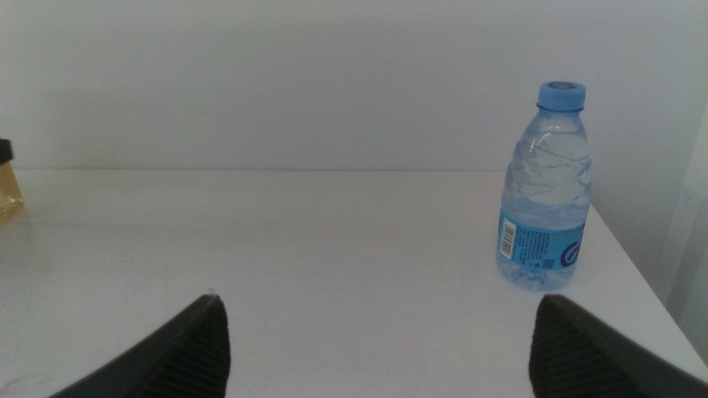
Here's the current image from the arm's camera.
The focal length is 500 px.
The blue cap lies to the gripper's right.
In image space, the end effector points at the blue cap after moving up.
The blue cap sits 13.8 inches from the camera.
